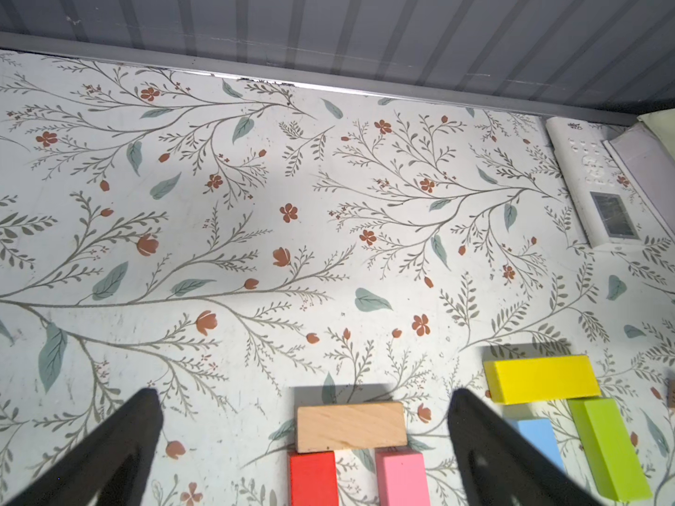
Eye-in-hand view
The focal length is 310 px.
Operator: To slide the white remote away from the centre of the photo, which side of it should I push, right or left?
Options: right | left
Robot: left
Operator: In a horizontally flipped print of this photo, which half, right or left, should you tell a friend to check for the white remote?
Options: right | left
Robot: left
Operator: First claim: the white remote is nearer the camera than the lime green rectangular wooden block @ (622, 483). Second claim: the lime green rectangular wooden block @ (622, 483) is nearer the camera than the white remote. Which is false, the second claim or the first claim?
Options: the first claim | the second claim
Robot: the first claim
